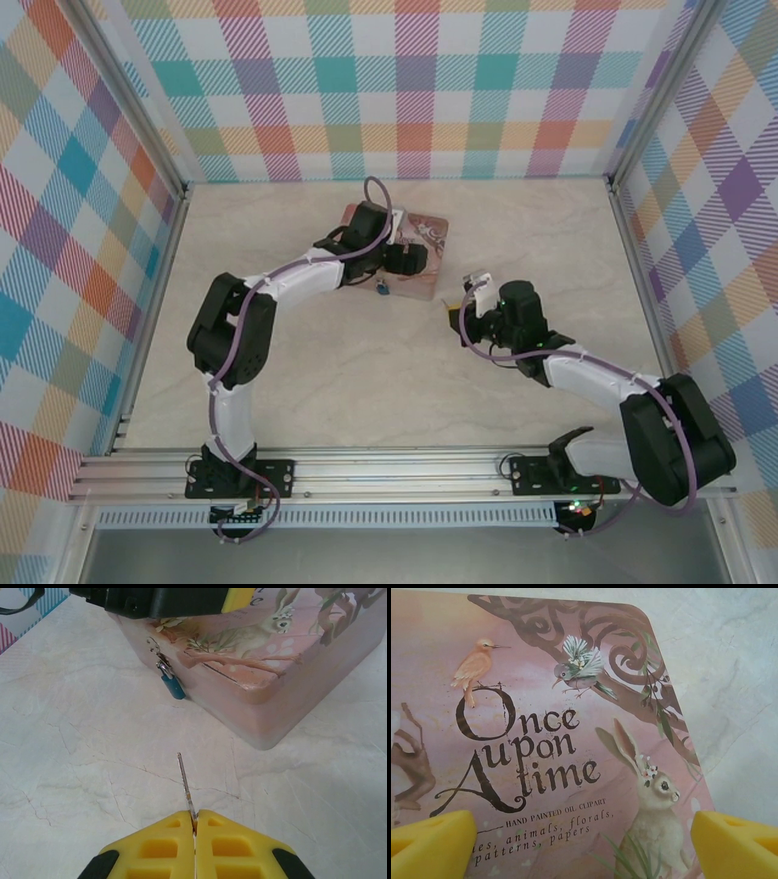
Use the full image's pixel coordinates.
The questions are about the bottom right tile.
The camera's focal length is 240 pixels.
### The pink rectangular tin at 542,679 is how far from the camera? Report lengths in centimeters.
It's 12.0 cm away.

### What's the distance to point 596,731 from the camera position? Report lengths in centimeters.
Approximately 12.0 cm.

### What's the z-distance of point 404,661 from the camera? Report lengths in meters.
About 0.103 m.

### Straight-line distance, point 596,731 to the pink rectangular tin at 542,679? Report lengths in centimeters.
Around 3.8 cm, point to point.

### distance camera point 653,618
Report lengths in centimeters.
Roughly 28.5 cm from the viewpoint.

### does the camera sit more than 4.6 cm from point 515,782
Yes.

